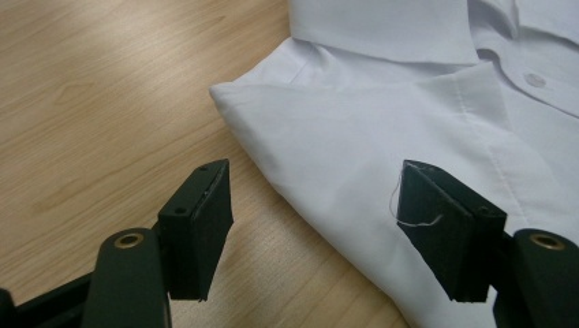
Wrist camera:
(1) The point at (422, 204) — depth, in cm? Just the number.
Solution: 8.3
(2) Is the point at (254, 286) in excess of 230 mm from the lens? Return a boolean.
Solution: false
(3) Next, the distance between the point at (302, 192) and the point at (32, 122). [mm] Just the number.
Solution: 149
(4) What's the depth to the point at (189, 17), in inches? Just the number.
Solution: 7.8
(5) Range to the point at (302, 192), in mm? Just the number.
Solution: 99
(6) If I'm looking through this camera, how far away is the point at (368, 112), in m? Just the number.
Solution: 0.136
